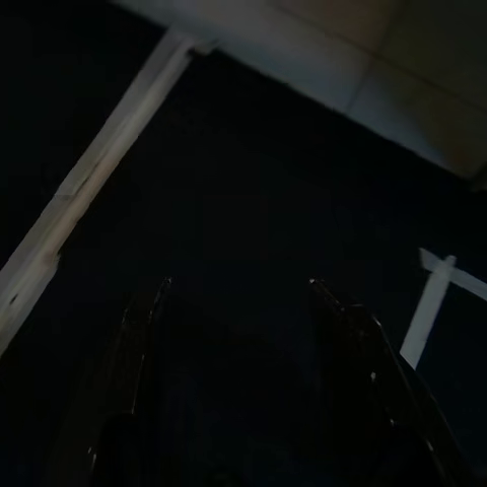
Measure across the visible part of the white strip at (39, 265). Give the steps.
True size ≈ 6.7 cm
Opposite edges: (16, 249), (53, 275)
Apparent size = √((53 - 16)² + (275 - 249)²) = 45 px
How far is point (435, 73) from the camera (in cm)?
84.0
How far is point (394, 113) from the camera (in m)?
0.799
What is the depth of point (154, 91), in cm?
73.0
